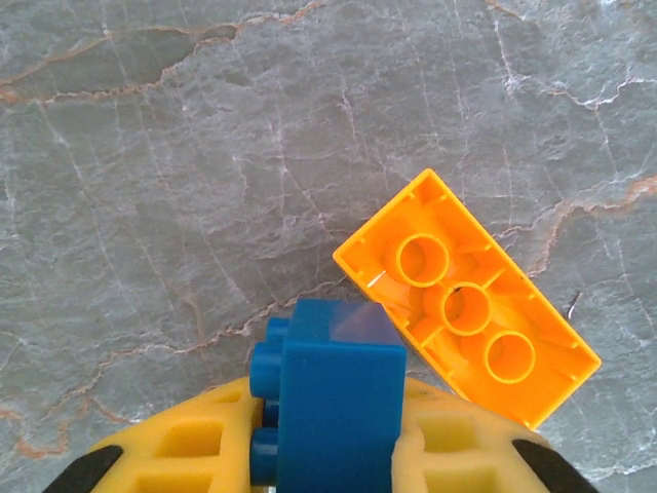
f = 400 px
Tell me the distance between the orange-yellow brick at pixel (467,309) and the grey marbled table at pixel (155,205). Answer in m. Roughly 0.092 metres.
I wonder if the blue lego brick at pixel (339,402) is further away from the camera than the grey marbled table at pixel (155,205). no
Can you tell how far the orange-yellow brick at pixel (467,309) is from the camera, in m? It's roughly 0.107 metres from the lens.
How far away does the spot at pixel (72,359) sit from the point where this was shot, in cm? Approximately 11.4 centimetres.
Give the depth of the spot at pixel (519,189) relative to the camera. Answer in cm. Approximately 12.1 centimetres.
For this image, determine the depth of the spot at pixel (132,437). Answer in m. Looks like 0.066 metres.
